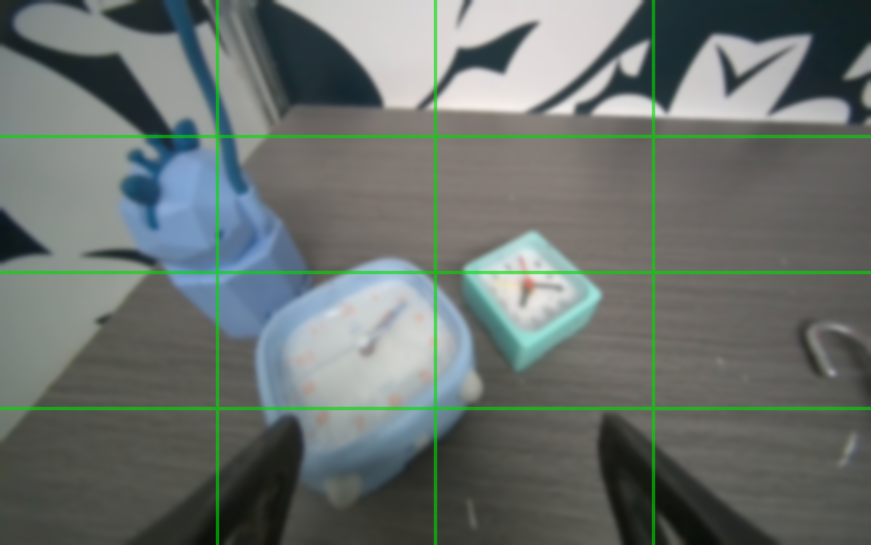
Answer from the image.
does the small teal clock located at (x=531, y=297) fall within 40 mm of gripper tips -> No.
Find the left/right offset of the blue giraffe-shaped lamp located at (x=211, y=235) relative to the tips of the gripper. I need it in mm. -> 108 mm to the left.
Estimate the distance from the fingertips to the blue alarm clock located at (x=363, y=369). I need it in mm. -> 55 mm.
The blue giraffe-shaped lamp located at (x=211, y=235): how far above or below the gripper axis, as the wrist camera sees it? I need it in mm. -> 34 mm up.
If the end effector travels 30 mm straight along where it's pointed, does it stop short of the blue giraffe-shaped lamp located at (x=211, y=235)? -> Yes.
